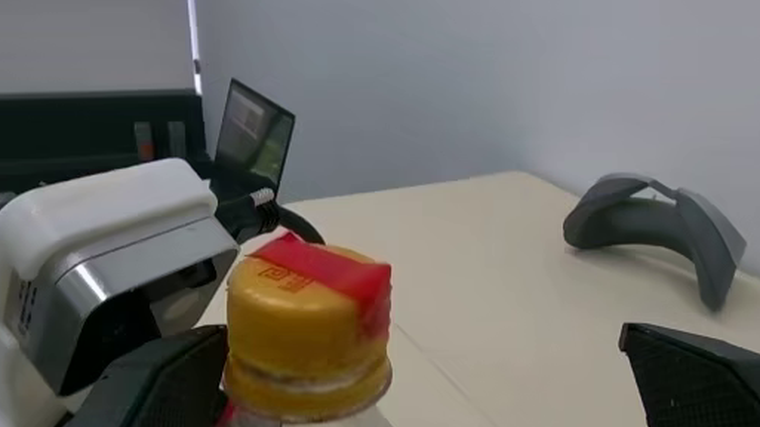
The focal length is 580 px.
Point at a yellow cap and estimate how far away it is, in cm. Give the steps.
Location: (307, 358)
Edge pixels: (230, 335), (386, 340)
Apparent size = √((386 − 230)² + (340 − 335)²) = 156 px
Real size ≈ 2.6 cm
Depth = focal length × real size / apparent size = 580 × 2.6 / 156 = 9.7 cm
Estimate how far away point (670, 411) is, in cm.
8.8
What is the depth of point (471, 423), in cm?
38.2
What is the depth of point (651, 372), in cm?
9.4
